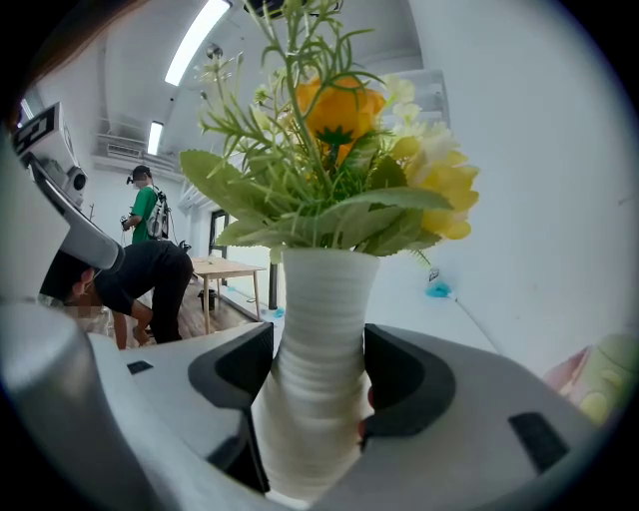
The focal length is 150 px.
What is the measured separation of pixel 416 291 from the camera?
0.781 metres

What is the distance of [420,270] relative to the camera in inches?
32.48

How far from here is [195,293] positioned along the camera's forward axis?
208.8cm

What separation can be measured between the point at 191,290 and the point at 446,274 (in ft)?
11.232

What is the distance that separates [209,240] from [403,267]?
367.9 centimetres

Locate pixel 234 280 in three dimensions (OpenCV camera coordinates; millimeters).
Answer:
(-1549, 500, 2467)

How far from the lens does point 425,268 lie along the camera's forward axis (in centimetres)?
80.6

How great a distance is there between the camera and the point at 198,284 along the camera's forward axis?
254.1 centimetres

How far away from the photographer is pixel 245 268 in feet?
4.655

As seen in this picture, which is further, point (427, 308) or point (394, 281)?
point (394, 281)

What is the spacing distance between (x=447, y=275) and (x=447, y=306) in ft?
0.883

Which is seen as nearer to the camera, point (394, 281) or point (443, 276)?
point (443, 276)

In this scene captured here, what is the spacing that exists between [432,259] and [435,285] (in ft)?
0.516

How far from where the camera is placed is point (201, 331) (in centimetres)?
119.9

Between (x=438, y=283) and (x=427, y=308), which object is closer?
(x=427, y=308)

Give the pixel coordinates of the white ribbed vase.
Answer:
(319, 299)

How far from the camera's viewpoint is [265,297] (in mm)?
1955

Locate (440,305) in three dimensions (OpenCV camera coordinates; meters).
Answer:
(0.541, 0.238, 0.553)

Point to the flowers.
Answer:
[333, 150]
